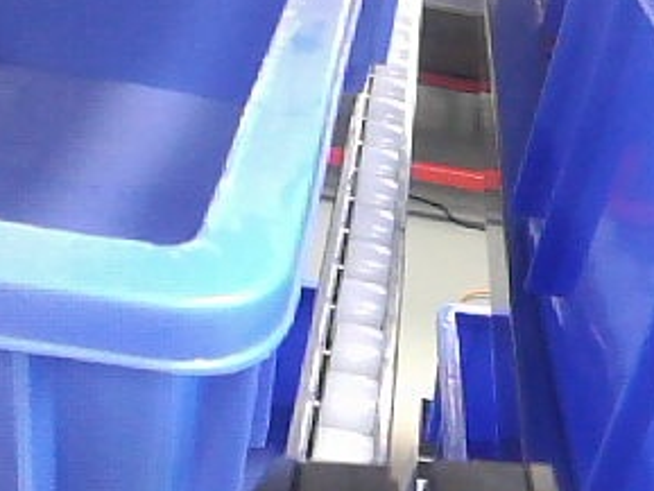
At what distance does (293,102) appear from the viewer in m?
0.237

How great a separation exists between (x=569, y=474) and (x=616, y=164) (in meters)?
0.113

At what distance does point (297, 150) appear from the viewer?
22.0 cm

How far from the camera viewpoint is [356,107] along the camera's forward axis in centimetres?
65.4

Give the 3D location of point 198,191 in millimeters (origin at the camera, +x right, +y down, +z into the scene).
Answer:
(-63, -27, 558)

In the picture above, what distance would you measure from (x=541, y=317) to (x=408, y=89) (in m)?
0.231

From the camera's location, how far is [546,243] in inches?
19.63

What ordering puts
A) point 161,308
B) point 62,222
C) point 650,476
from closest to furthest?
point 161,308
point 650,476
point 62,222

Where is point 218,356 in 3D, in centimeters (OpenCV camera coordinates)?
(-1.8, 1.9, 19.1)

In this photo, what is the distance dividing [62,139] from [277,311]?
1.342 feet

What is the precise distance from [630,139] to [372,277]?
17.9 cm

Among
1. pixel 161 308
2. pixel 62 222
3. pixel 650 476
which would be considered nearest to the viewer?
pixel 161 308

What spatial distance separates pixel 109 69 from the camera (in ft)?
2.103

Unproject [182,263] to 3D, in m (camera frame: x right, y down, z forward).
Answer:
(-0.024, 0.003, 0.189)

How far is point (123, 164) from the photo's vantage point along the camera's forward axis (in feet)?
1.858

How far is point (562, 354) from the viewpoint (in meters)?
0.443

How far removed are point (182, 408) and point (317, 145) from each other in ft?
0.193

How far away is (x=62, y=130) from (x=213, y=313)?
1.391 ft

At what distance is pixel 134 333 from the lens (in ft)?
0.614

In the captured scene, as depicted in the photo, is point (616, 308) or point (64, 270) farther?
point (616, 308)

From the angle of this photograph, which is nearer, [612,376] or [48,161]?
[612,376]

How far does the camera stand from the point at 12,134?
1.894 ft

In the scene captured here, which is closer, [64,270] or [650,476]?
[64,270]
